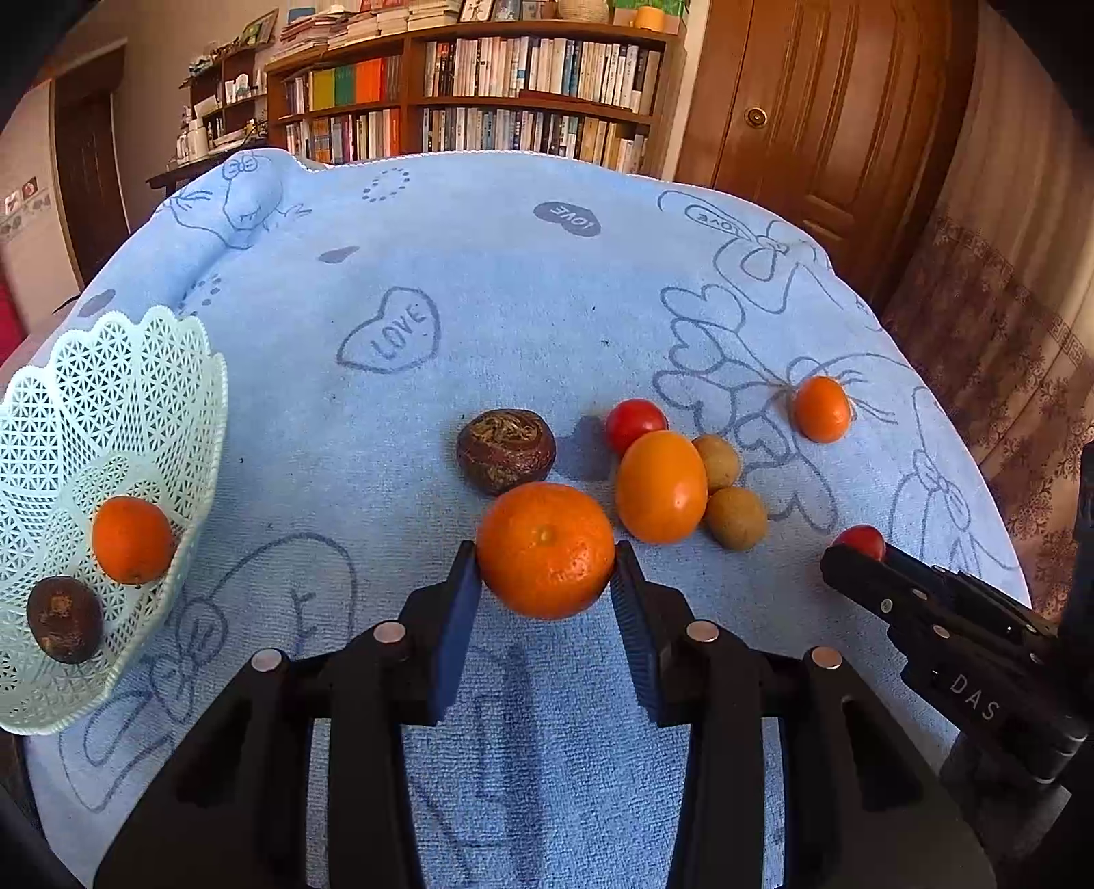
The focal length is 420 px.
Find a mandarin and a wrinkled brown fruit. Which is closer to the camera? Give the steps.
Mandarin: at (545, 550), depth ≈ 10.2 cm
Wrinkled brown fruit: at (506, 459), depth ≈ 15.9 cm
Compare the depths: 10.2 < 15.9
Closer: mandarin
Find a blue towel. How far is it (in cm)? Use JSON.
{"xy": [478, 287], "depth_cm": 26.2}
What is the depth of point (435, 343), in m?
0.223
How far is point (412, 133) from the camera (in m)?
1.086
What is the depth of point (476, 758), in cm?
10.2
